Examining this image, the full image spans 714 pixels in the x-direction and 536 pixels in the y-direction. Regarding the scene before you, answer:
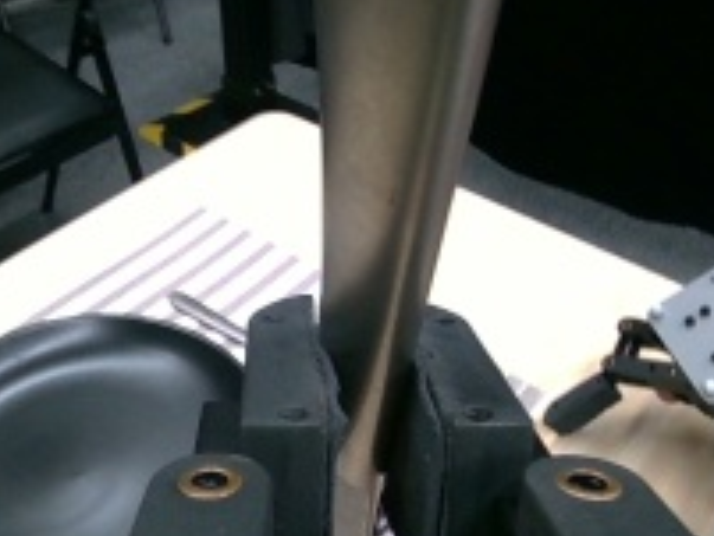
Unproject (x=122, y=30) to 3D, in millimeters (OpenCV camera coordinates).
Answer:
(-675, -680, 2210)

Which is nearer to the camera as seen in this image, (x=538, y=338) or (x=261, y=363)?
(x=261, y=363)

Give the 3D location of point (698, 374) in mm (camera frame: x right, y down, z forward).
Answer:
(137, 44, 322)

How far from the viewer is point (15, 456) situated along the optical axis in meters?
0.39

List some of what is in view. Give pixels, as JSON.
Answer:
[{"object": "knife", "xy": [388, 168]}]

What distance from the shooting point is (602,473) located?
0.07 meters

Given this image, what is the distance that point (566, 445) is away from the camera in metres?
0.42

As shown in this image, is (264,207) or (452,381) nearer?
(452,381)

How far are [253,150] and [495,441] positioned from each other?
58.0cm

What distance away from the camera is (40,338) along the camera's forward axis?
435 millimetres

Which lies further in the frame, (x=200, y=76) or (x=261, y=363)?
(x=200, y=76)

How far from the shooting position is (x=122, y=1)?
7.701ft

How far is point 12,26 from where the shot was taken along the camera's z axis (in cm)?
215.1

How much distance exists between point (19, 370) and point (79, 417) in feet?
0.16

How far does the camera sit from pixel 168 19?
2262mm

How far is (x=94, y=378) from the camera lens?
432mm

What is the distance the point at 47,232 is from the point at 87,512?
1.23 m

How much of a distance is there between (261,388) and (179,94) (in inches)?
77.10
